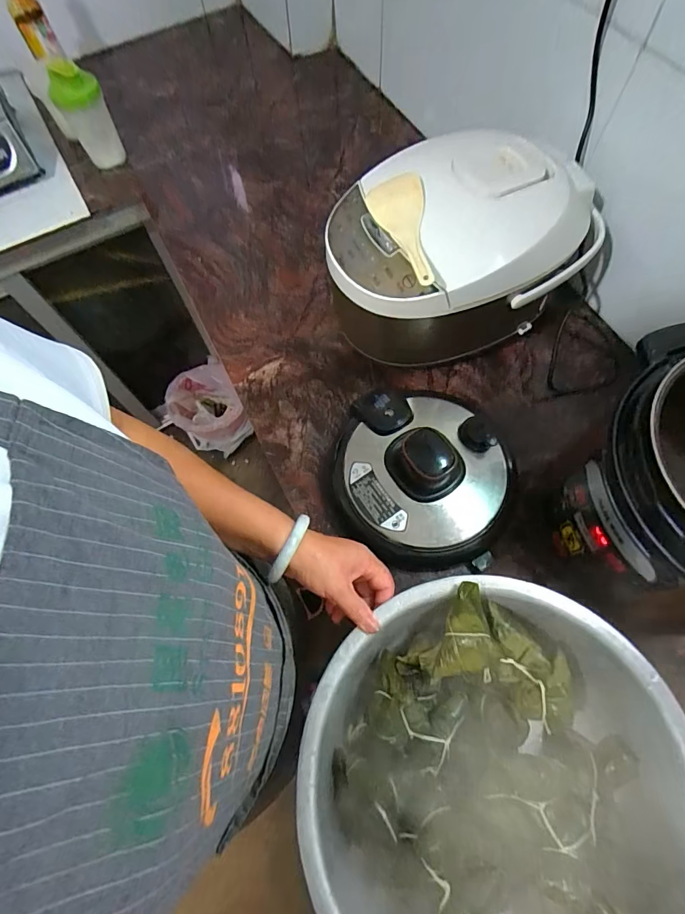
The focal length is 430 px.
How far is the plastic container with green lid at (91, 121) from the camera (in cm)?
87.2
